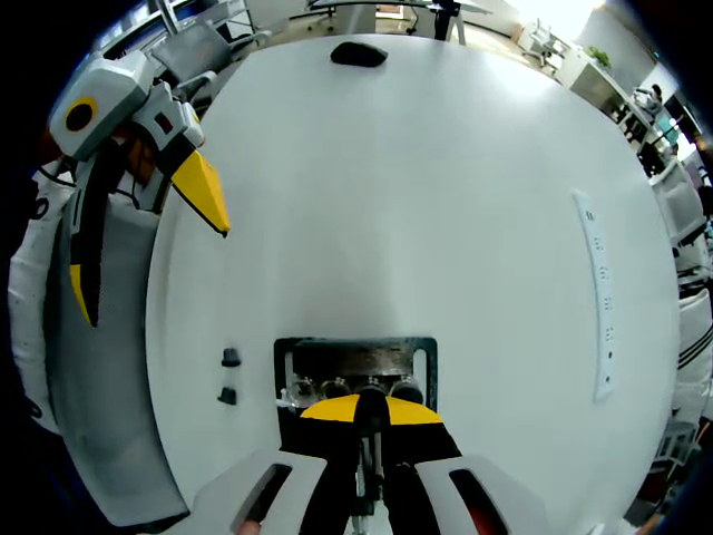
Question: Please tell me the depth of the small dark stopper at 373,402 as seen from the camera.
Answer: ~11.4 cm

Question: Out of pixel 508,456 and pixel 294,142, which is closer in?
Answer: Pixel 508,456

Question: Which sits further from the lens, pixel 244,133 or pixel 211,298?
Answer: Pixel 244,133

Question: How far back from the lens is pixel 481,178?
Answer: ~22.4 cm

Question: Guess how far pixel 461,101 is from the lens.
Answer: ~25.0 cm

